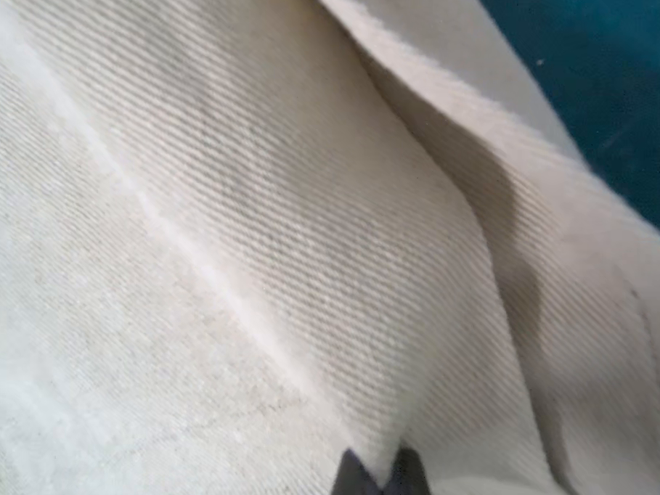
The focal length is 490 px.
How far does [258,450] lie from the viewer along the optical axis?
0.116 meters

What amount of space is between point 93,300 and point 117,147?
0.042m

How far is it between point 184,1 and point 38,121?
0.163 ft

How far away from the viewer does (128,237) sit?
11.1cm

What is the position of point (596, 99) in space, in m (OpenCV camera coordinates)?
(0.056, -0.029, 0.098)

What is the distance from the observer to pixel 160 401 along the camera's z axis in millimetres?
119

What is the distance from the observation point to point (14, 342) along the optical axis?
0.418 feet

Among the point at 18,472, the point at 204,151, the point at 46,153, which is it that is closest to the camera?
the point at 204,151

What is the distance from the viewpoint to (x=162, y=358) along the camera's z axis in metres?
0.116

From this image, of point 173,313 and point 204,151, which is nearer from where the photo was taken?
point 204,151

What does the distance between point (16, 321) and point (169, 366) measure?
0.042m

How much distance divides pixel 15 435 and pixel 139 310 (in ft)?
0.183

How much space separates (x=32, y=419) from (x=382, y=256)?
4.13 inches

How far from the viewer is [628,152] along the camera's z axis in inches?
3.87

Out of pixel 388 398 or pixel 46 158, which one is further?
pixel 46 158

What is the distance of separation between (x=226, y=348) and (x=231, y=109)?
5.1cm

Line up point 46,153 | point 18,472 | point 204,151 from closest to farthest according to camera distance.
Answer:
point 204,151
point 46,153
point 18,472

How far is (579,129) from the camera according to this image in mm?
100

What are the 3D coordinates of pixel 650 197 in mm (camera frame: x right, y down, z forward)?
(68, -10, 99)

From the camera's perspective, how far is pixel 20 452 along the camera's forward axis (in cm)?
13.8

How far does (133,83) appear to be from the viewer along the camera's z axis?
0.279ft

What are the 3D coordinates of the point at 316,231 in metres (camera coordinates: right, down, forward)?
(-0.002, -0.003, 0.086)
